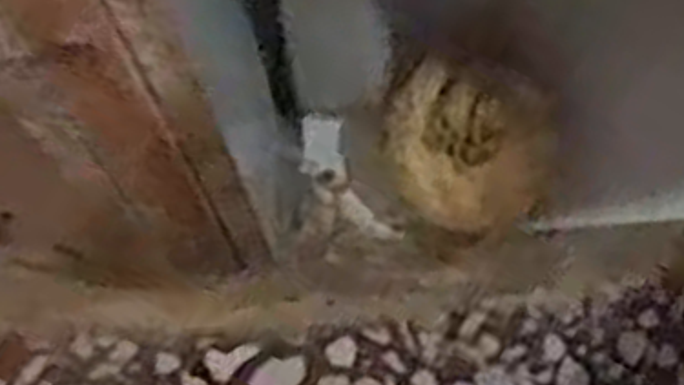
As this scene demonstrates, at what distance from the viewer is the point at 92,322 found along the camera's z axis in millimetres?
451

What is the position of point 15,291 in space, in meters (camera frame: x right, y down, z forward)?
(-0.105, 0.032, 0.454)

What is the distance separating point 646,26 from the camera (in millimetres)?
455

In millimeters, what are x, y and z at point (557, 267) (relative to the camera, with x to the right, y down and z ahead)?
(70, 24, 442)

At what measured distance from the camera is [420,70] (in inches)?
16.13

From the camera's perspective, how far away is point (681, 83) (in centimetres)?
45.0

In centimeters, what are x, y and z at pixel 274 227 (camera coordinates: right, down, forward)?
(-2.1, 1.1, 43.8)

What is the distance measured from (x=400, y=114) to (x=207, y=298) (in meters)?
0.092

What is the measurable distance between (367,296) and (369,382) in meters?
0.027

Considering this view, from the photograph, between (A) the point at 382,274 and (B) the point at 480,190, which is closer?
(B) the point at 480,190

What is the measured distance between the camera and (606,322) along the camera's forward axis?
0.437 meters

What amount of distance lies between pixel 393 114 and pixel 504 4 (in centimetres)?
6.2

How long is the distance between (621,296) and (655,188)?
0.121 feet

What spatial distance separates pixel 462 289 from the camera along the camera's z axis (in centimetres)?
44.3

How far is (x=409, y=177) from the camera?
0.410 m

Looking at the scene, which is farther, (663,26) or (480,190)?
(663,26)

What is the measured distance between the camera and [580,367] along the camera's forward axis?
1.422 ft

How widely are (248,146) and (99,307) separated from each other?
0.234ft

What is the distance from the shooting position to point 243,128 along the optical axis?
1.446 feet

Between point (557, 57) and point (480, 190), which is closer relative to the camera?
point (480, 190)

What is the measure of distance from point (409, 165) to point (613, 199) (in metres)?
0.073
